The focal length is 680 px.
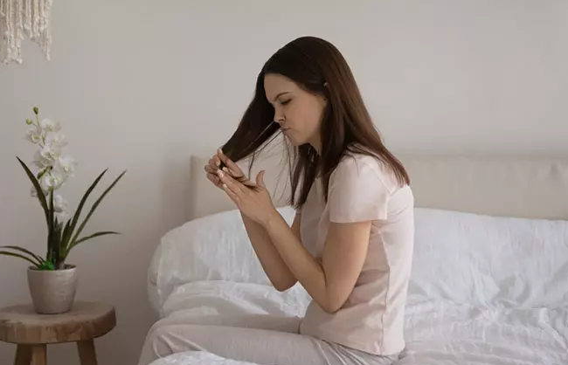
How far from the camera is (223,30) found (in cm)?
247

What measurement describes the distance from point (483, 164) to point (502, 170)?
64mm

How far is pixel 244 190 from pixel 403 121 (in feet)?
4.16

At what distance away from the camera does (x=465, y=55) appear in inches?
97.9

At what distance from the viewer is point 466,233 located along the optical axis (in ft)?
6.82

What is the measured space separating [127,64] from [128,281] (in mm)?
789

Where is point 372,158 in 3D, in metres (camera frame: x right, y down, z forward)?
(0.17, -0.05, 1.33)

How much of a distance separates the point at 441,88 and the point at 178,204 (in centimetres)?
105

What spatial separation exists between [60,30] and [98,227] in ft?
2.35

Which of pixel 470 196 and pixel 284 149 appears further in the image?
pixel 470 196

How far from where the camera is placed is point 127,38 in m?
2.45

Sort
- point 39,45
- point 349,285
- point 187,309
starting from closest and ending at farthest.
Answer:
point 349,285 → point 187,309 → point 39,45

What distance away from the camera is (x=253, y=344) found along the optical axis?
4.25ft

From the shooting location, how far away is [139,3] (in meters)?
2.45

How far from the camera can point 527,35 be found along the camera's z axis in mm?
2476

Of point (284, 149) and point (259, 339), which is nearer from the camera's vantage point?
point (259, 339)

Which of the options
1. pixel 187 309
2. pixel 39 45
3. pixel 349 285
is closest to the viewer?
pixel 349 285

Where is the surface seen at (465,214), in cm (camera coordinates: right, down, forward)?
(57, 10, 216)

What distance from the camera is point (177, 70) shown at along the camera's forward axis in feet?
8.09

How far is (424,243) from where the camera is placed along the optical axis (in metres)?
2.04

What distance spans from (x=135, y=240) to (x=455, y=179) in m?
1.16

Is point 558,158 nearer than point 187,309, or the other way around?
point 187,309

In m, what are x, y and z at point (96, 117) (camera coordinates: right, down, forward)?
(-0.67, -0.23, 2.45)
